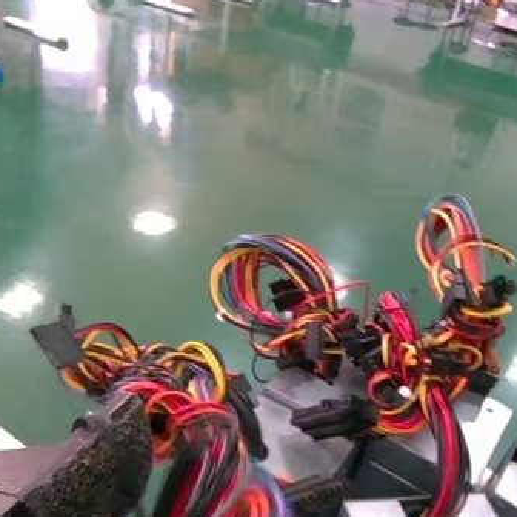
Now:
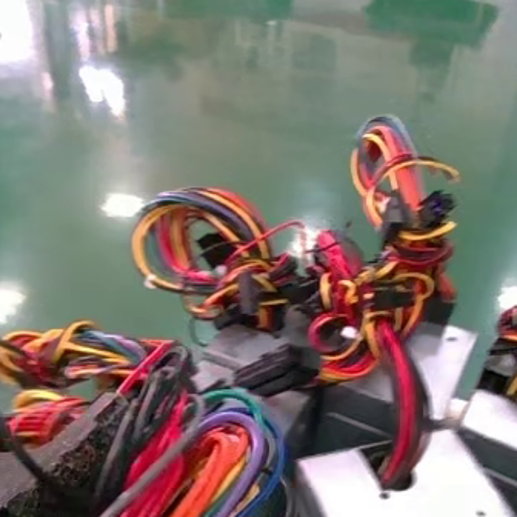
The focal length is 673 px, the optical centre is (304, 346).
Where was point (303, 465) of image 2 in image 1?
[348, 506]
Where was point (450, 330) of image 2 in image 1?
[488, 401]
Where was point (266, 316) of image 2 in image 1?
[324, 363]
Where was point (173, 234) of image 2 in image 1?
[246, 274]
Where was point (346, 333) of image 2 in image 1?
[402, 391]
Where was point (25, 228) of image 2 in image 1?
[63, 232]
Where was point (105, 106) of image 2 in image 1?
[154, 127]
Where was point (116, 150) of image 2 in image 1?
[160, 170]
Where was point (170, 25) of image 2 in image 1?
[228, 59]
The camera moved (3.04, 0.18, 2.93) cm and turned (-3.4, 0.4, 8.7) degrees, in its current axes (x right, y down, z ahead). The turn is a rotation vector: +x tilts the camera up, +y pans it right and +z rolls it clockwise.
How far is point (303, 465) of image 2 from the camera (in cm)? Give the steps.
Match in image 1: (348, 506)
Lens distortion: small
Without the rotation = (348, 506) rotated by (3.4, -0.4, -8.7) degrees = (363, 456)
Shift in x = 363 - 303 = 60 px
Pixels from centre = 363 - 304 = 59 px
Depth = (focal length * move right - pixels from centre * move ahead) / shift = (673 * 3.04 - 59 * 2.93) / 60 = (2045.92 - 172.87) / 60 = 1873.05 / 60 = 31.2 cm
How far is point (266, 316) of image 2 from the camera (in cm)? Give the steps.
Match in image 1: (324, 363)
Lens distortion: small
Without the rotation = (324, 363) rotated by (3.4, -0.4, -8.7) degrees = (319, 320)
Shift in x = 319 - 266 = 53 px
Pixels from centre = 319 - 304 = 15 px
Depth = (focal length * move right - pixels from centre * move ahead) / shift = (673 * 3.04 - 15 * 2.93) / 53 = (2045.92 - 43.95) / 53 = 2001.97 / 53 = 37.8 cm
